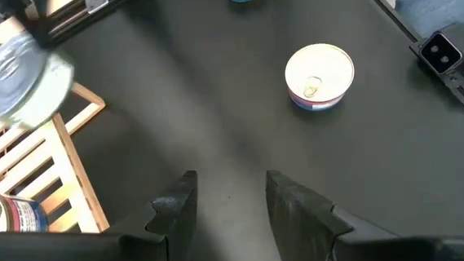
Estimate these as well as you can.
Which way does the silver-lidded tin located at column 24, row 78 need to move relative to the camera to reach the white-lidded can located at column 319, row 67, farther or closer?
farther
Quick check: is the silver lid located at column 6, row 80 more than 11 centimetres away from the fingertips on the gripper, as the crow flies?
Yes
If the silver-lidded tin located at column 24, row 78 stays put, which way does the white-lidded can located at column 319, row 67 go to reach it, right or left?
left
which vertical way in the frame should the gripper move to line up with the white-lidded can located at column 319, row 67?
up
